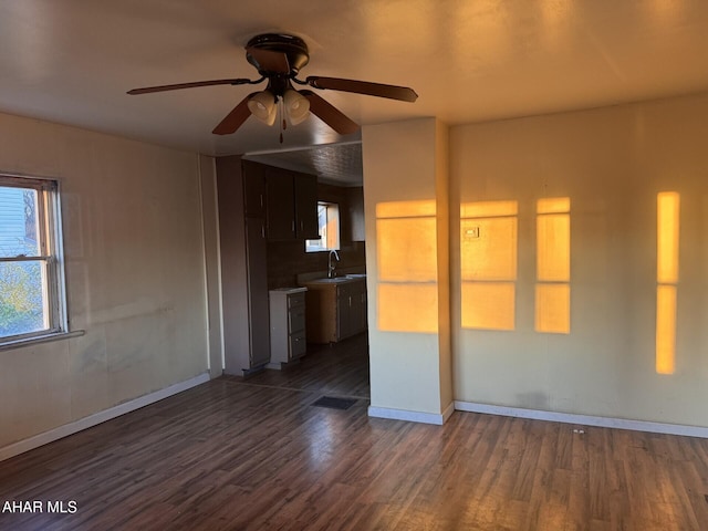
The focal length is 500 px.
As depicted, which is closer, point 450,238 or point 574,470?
point 574,470

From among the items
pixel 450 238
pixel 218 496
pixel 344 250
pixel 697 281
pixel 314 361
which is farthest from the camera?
pixel 344 250

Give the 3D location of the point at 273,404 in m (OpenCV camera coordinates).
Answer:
(-0.71, 1.23, 4.46)

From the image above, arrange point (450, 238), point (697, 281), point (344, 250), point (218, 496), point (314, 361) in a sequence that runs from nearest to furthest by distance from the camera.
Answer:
point (218, 496) → point (697, 281) → point (450, 238) → point (314, 361) → point (344, 250)

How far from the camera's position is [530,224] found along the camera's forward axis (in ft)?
12.6

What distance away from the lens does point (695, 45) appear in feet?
8.05

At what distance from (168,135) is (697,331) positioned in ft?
14.0

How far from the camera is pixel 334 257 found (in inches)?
311

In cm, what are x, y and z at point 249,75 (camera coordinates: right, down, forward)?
(-57, -104, 275)

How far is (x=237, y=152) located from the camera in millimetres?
5145

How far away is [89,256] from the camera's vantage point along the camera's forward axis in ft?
13.2

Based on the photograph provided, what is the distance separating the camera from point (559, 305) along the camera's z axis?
12.4 ft

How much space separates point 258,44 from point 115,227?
2.64 metres

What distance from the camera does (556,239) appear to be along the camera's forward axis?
149 inches

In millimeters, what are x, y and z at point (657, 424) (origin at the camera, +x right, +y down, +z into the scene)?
(2153, 1126, 3570)

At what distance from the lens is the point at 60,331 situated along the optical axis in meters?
3.83

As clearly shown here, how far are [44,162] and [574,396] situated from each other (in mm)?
4291

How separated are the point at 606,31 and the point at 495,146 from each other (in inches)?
66.3

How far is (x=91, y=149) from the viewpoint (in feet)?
13.2

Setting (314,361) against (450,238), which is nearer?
(450,238)

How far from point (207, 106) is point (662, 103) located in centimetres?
309

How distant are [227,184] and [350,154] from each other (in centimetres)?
135
